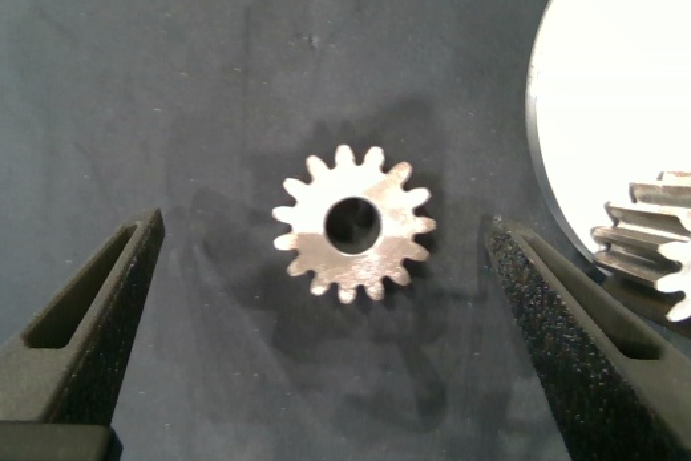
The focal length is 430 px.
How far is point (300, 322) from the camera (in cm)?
14.5
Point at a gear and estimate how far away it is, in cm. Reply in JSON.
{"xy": [352, 185], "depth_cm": 11.2}
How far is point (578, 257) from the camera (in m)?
0.13
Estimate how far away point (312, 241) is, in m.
0.12
